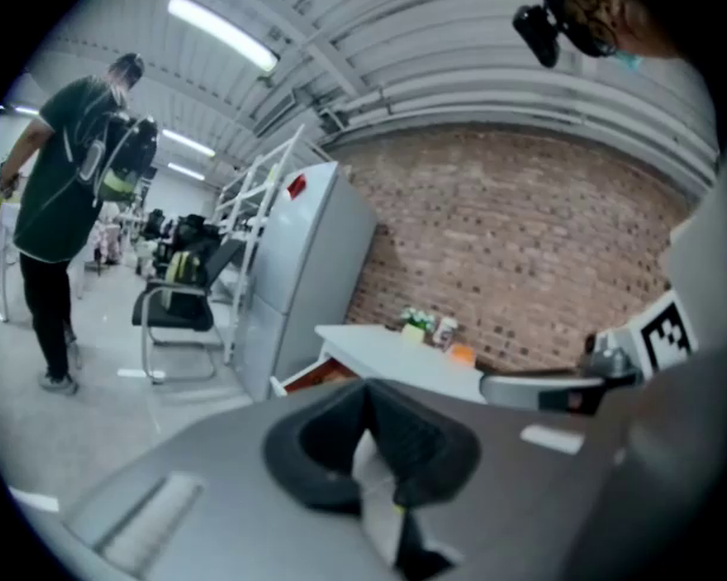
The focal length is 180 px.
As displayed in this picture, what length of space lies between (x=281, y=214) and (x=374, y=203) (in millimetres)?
752

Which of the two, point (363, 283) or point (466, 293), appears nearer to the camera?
point (466, 293)

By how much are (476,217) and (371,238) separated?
2.426 ft

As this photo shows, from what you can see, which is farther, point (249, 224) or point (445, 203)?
point (249, 224)

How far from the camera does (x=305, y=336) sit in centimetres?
102.2

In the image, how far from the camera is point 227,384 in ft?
3.155

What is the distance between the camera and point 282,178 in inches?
47.66

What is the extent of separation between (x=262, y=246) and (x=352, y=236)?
0.597 metres

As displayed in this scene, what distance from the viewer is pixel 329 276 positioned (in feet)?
3.417

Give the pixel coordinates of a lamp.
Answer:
[218,33]

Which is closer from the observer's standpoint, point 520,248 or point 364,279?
point 520,248

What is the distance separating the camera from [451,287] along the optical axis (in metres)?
0.983

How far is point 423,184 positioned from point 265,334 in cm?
145.4

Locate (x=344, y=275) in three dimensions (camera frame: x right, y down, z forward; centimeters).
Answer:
(-12.3, -9.6, 114.8)

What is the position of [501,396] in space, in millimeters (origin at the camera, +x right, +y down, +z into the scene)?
(119, 92, 118)

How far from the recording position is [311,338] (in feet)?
3.502

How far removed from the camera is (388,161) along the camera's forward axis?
1381mm

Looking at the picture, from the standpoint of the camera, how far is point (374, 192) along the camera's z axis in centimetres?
140.5
